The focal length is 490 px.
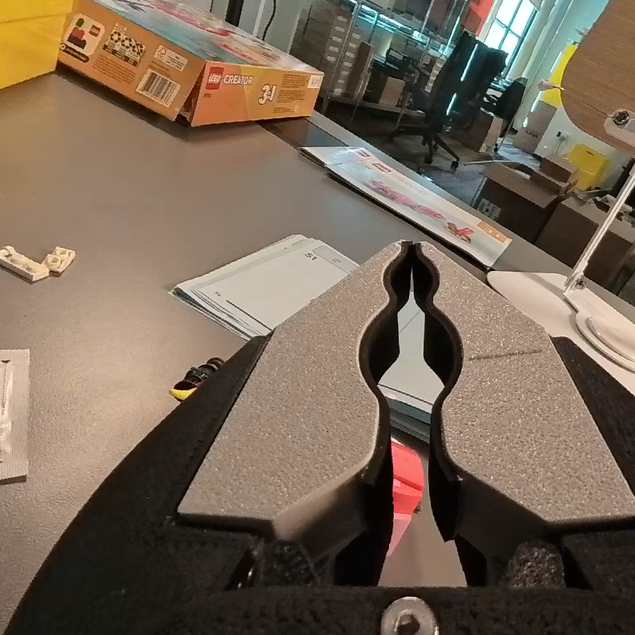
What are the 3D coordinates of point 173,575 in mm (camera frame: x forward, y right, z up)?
(65, -16, -30)

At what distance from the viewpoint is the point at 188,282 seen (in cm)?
27.3

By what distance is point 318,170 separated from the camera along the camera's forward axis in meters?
0.502

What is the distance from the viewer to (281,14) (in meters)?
3.387

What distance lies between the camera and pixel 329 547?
7.5cm

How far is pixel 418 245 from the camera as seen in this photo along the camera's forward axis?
0.427 feet

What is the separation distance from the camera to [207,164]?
41.6cm

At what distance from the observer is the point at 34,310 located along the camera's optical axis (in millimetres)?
232

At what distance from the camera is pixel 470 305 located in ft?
0.329

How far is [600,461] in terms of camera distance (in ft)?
0.216
